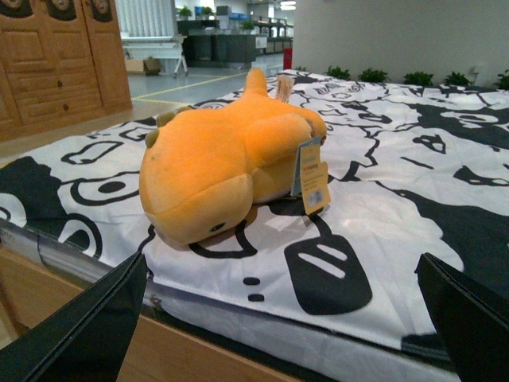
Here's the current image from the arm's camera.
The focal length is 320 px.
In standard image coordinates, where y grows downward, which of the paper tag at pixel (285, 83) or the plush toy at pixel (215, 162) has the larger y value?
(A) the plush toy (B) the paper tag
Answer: (A)
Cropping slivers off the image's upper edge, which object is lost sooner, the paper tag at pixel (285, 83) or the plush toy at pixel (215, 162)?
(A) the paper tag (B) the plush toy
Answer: (A)
